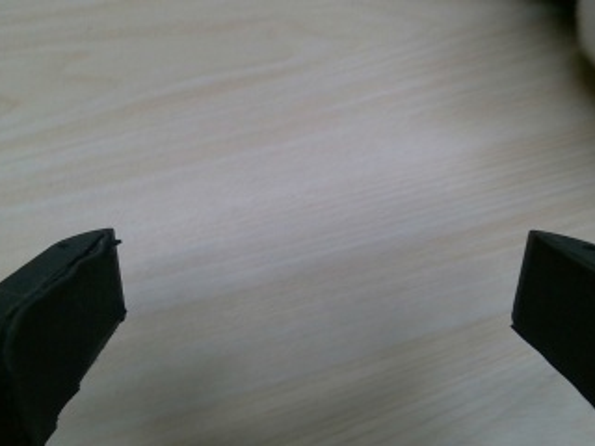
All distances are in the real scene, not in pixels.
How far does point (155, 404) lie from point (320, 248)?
68mm

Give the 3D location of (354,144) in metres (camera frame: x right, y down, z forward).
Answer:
(0.022, -0.030, 0.156)

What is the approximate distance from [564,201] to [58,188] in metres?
0.182

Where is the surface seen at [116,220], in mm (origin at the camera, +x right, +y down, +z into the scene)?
(-63, -1, 137)

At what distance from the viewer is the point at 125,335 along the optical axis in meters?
0.120

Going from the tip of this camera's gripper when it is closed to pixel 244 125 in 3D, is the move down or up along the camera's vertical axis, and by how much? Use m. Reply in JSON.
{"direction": "up", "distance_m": 0.046}

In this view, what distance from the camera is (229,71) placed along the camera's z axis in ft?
0.561

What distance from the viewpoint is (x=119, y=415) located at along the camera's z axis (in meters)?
0.110

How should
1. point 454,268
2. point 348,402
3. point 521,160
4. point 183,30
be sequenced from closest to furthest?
point 348,402, point 454,268, point 521,160, point 183,30

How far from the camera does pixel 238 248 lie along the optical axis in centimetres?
13.4

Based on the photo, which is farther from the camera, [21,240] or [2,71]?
[2,71]

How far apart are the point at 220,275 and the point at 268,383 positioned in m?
0.036

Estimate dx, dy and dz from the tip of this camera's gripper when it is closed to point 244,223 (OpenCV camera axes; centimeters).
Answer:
(-2.3, -0.7, 2.4)

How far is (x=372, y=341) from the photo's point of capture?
122 millimetres

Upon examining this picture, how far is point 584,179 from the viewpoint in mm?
153

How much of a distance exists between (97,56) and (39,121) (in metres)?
0.040

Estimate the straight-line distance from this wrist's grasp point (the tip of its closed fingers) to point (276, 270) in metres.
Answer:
0.022

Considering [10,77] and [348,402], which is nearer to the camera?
[348,402]

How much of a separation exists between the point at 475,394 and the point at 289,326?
0.185 feet

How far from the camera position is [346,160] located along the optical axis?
6.00 inches

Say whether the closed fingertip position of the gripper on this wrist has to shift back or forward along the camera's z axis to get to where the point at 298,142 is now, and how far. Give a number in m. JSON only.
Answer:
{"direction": "forward", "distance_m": 0.042}

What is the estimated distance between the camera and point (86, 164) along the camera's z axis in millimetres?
147

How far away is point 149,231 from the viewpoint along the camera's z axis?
0.445 feet

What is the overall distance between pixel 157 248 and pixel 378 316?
2.95 inches

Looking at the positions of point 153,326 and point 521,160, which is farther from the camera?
point 521,160

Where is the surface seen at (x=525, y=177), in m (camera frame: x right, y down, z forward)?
(0.084, -0.017, 0.152)

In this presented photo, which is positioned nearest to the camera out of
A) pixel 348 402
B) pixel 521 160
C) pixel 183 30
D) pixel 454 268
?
pixel 348 402
